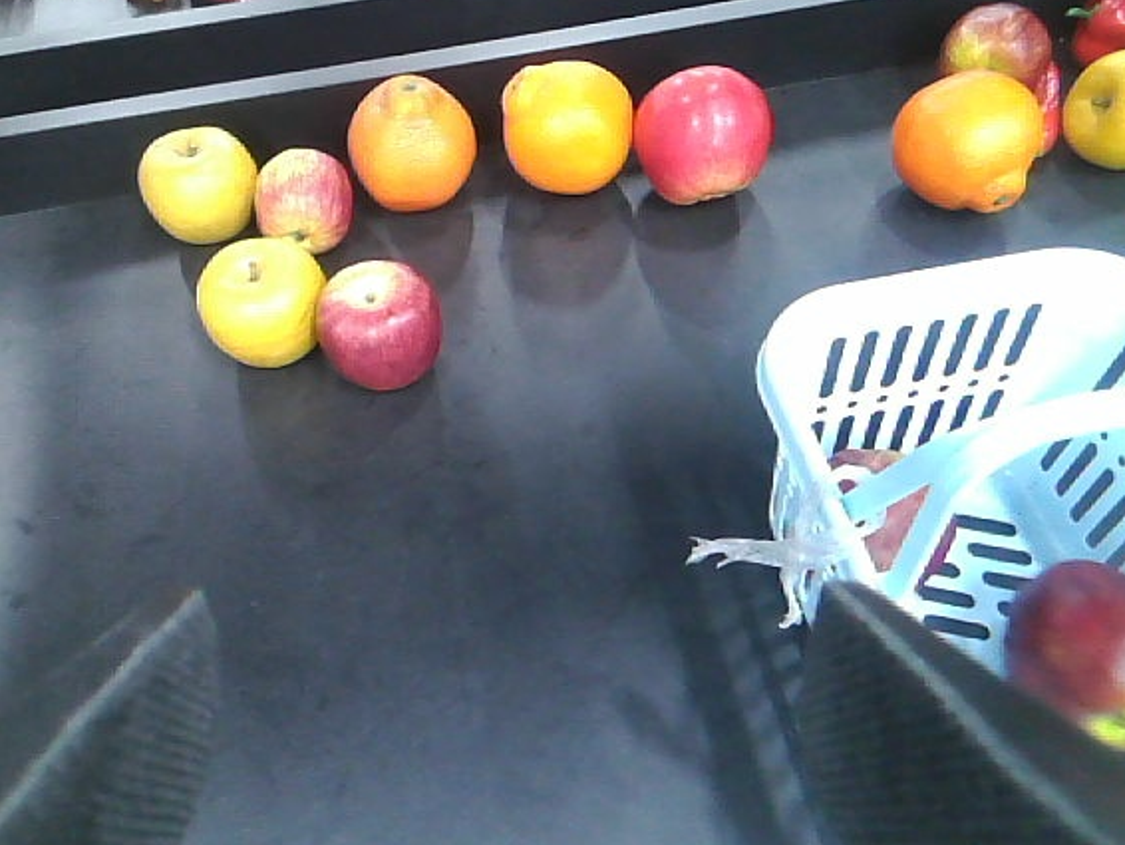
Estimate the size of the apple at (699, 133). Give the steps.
Actual size ~ 9.0 cm
Edge pixels: (639, 154), (769, 111)
Size in the image = sqrt((769 - 639)**2 + (154 - 111)**2) = 137 px
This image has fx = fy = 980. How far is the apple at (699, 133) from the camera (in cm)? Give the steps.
Distance from the camera = focal length * actual size / size in the image = 980 * 9.0 / 137 = 64.4 cm
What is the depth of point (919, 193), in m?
0.69
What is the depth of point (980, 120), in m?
0.63
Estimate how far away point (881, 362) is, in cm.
48.7
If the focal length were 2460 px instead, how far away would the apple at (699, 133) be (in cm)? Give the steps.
Distance from the camera = focal length * actual size / size in the image = 2460 * 9.0 / 137 = 161.6 cm
